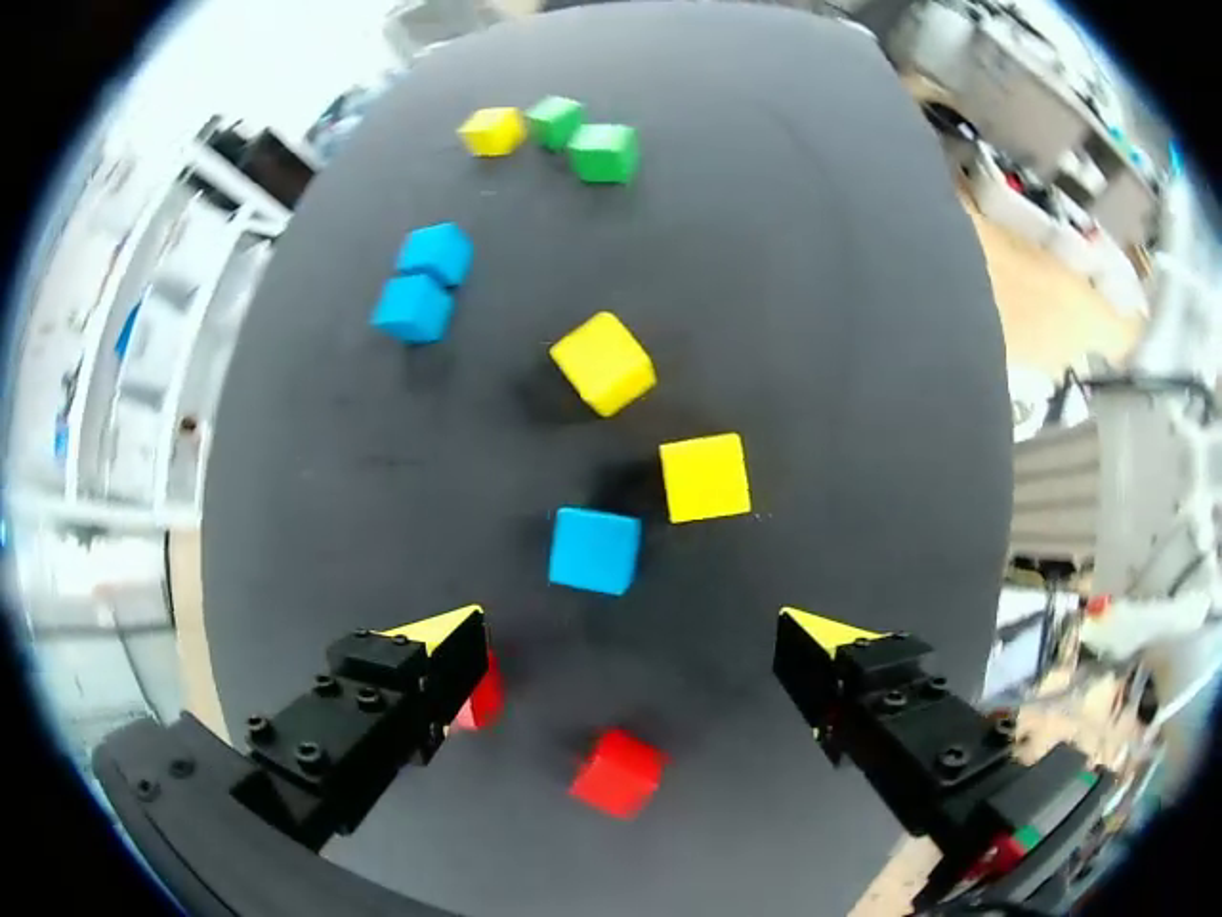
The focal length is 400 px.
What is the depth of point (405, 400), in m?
0.208
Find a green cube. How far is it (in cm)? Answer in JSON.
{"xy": [604, 153], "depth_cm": 18.2}
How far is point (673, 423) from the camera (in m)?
0.183
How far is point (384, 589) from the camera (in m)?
0.195
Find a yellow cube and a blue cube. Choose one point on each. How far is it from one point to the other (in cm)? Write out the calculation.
Yellow cube: pixel (600, 358), depth ~ 16.0 cm
Blue cube: pixel (596, 545), depth ~ 15.1 cm
Difference in the image plane ~ 7.4 cm
Depth difference = 16.0 - 15.1 = 0.9 cm
Distance = sqrt(difference in the image plane**2 + depth difference**2) = sqrt(7.4**2 + 0.9**2) = 7.5 cm
